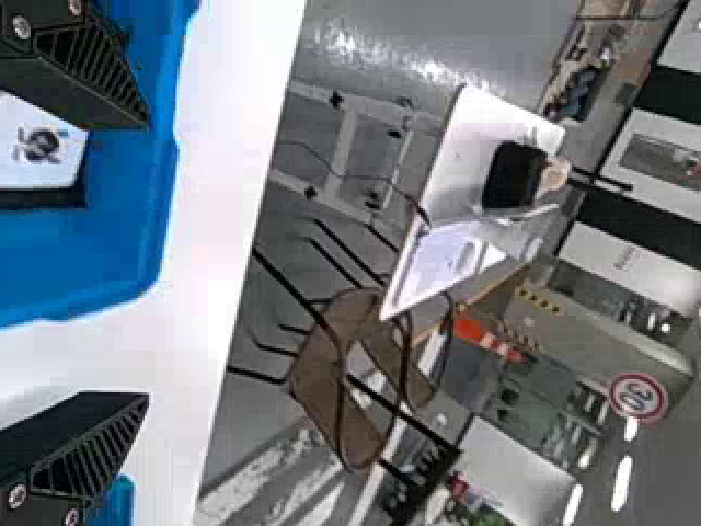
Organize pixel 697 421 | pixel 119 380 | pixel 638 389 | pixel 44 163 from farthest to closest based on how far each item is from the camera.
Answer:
1. pixel 697 421
2. pixel 638 389
3. pixel 119 380
4. pixel 44 163

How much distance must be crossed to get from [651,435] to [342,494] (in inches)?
204.00

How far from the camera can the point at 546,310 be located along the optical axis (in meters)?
7.968

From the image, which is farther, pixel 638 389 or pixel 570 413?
pixel 570 413

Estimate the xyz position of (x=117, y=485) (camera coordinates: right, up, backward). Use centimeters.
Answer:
(-22.8, -21.7, -44.7)

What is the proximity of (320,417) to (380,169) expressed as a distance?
1243 mm

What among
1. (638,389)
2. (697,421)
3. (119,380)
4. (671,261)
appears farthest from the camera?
(671,261)

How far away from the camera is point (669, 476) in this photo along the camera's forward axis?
571.2 cm

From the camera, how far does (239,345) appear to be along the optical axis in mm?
2051

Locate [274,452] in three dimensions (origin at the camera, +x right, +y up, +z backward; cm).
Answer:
(-47.4, -117.9, -291.9)

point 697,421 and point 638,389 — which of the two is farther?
point 697,421

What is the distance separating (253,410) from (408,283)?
1.540m

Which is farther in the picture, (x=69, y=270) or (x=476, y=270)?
(x=476, y=270)

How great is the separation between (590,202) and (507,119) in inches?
367.71

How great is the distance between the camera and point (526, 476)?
9699 millimetres

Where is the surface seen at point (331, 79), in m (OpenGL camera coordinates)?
(-0.073, 0.690, -1.777)

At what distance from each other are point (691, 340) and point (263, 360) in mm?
8377

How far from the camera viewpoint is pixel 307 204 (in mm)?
2012

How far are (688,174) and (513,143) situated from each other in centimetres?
905.6

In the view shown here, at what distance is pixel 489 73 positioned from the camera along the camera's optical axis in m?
3.015

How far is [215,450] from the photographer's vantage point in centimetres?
228.4

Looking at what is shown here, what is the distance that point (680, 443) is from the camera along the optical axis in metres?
5.964

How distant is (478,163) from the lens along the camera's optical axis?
130.7 cm
